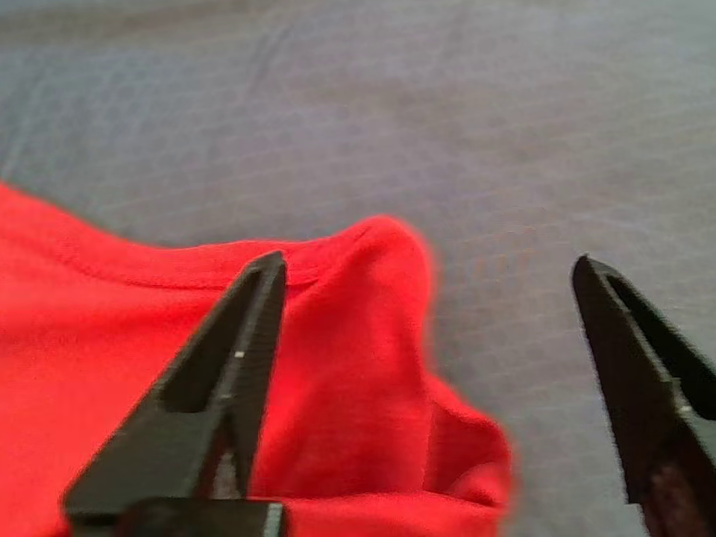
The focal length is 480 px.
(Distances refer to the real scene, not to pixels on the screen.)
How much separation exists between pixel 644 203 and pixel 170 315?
176 millimetres

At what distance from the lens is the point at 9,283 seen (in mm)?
164

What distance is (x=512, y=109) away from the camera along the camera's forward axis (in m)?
0.185

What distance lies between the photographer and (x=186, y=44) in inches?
7.37

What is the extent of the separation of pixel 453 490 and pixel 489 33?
0.570 ft

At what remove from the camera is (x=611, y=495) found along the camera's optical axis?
5.68 inches

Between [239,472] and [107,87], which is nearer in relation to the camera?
[239,472]

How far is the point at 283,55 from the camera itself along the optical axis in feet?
0.609

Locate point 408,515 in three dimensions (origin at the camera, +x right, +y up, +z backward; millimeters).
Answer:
(14, -70, -134)

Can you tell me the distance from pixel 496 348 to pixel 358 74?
4.49 inches

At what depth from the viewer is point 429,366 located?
15.5cm

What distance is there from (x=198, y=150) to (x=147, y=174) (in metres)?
0.019

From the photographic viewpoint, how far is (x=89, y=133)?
0.587ft

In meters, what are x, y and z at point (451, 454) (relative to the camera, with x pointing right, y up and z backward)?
(0.029, -0.058, -0.148)

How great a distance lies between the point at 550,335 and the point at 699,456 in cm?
10.0

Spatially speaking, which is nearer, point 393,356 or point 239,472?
point 239,472

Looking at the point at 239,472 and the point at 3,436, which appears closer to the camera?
the point at 239,472

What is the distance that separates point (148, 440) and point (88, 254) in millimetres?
122

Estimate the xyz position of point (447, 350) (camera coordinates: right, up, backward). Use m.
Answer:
(0.030, -0.027, -0.157)

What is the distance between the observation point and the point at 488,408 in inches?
5.98

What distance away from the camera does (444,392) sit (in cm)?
15.2
